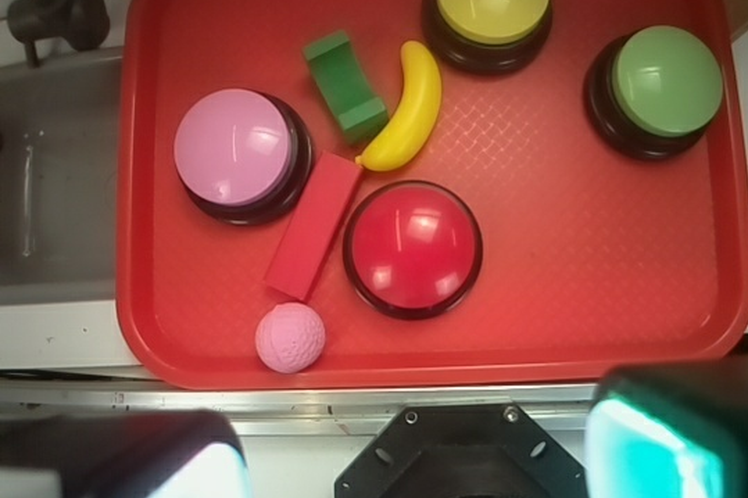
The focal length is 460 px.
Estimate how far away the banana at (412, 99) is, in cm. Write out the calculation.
Actual size: about 8.1 cm
Edge pixels: (383, 171), (431, 54)
Apparent size = sqrt((431 - 383)^2 + (171 - 54)^2) = 126 px
Depth = focal length * actual size / apparent size = 460 * 8.1 / 126 = 29.6 cm
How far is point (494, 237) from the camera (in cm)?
29.2
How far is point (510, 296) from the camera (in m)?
0.290
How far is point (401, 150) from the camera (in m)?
0.277
